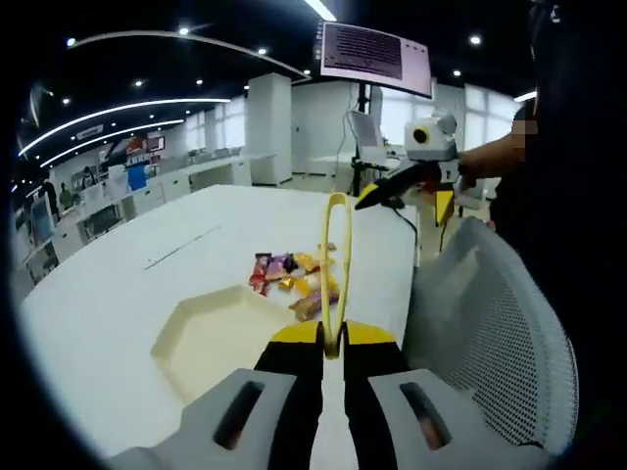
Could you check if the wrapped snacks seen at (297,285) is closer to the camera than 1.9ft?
yes
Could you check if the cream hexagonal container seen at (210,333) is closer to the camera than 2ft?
yes
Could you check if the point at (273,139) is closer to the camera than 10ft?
no
